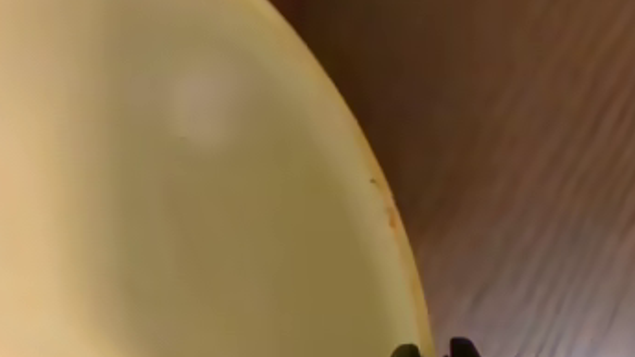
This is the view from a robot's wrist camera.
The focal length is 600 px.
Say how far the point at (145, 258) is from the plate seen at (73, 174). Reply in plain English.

I get 1.0 in.

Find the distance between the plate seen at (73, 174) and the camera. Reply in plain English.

Estimated at 6.1 in.

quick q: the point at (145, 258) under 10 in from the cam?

Yes

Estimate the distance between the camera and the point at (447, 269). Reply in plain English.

Maybe 5.7 in.

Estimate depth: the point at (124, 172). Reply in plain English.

Estimated at 5.8 in.

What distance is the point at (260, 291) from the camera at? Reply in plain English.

About 5.3 in.

